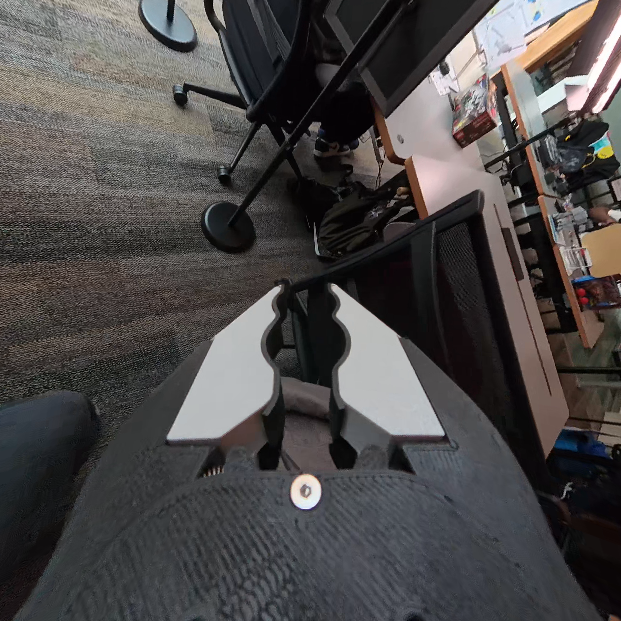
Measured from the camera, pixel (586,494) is two thousand five hundred eighteen millimetres away.
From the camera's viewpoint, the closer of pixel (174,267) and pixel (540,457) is pixel (540,457).
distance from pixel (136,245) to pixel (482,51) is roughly one thousand six hundred forty-seven millimetres
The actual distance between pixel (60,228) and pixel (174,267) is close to three hundred sixty-six millimetres.
